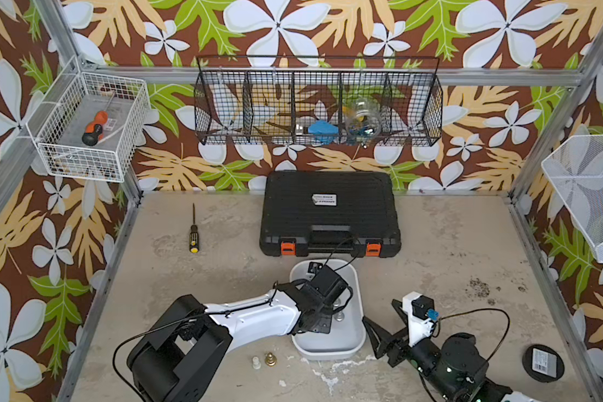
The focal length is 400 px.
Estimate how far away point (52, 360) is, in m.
0.873
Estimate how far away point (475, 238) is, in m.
1.131
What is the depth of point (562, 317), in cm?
102.0
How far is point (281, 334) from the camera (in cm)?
64.9
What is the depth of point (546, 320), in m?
0.970
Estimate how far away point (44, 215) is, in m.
0.840
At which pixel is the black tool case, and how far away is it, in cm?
(311, 212), 110.3 cm
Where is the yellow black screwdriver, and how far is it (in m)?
(194, 232), 1.112 m
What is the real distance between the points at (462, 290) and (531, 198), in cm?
42.8
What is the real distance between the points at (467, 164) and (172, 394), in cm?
104.0
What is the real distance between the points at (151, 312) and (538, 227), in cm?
111.1
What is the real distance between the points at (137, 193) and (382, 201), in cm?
75.2
